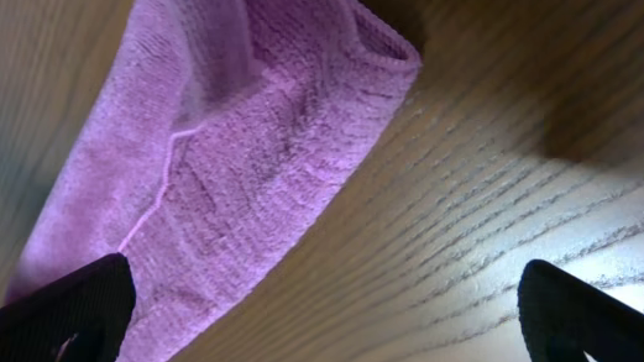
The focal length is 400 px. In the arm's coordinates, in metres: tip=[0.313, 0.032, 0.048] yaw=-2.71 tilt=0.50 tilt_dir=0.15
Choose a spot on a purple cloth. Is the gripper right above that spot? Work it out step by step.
Purple cloth: pixel (261, 75)
Spot straight below the gripper: (400, 195)
Error right in the image ~ -0.045 m
Error up in the image ~ 0.043 m
Image right, in the arm's axes = (cos(yaw), sin(yaw)) = (cos(-2.71), sin(-2.71)) = (-0.908, -0.418)
Image up, in the arm's axes = (-sin(yaw), cos(yaw)) = (0.418, -0.908)
Move = error right * image right + error up * image up = -0.045 * (-0.908, -0.418) + 0.043 * (0.418, -0.908) = (0.059, -0.020) m
Target = tip + move = (0.313, 0.032) + (0.059, -0.020) = (0.372, 0.012) m
Length of the move = sqrt(0.059**2 + (-0.020)**2) = 0.062 m
Lined up (within 0.02 m)? 0.062 >= 0.02, so no
